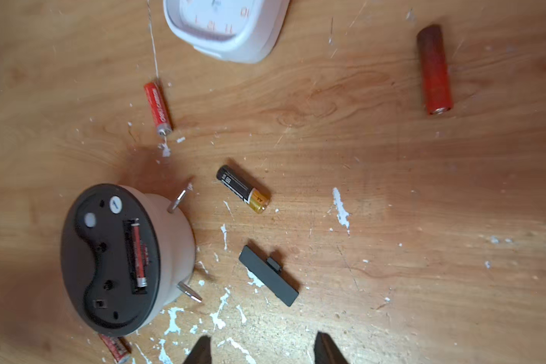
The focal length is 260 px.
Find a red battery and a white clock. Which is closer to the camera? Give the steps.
Red battery: pixel (435, 77), depth ≈ 15.6 cm
White clock: pixel (226, 15), depth ≈ 19.2 cm
Comparison: 15.6 < 19.2
Closer to the camera: red battery
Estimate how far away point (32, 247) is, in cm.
35.4
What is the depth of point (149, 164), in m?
0.265
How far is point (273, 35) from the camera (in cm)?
19.7
